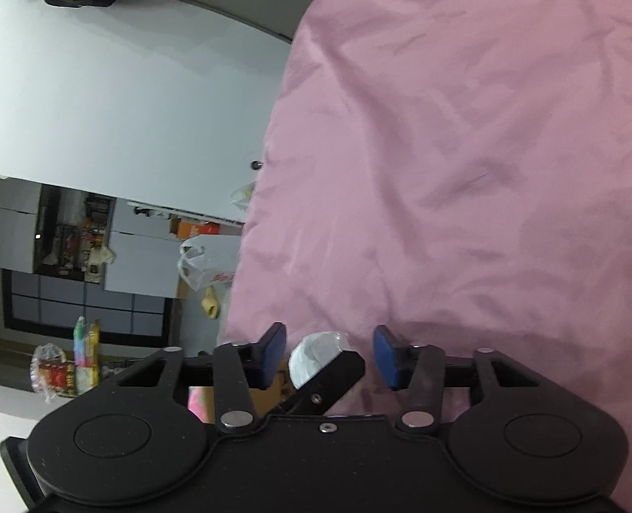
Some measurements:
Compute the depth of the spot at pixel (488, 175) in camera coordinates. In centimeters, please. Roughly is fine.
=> 14 cm
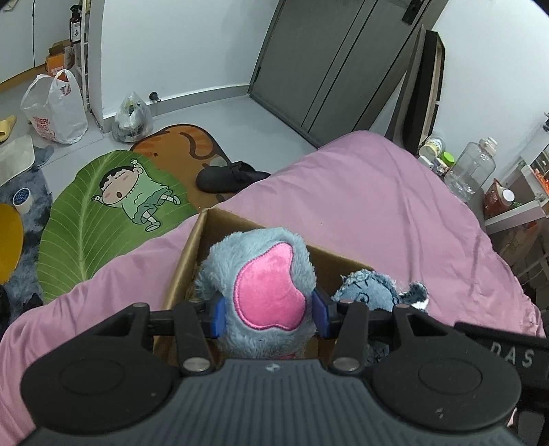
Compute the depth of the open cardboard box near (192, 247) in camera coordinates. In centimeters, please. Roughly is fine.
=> 17 cm
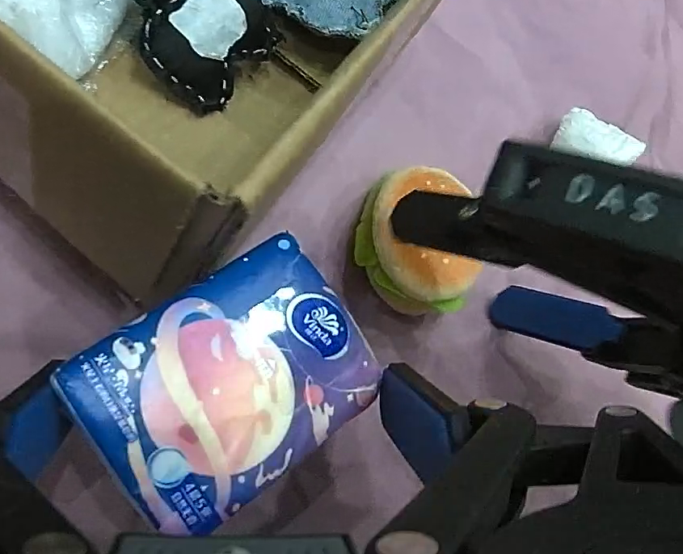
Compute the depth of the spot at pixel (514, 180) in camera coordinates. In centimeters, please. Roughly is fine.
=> 13 cm
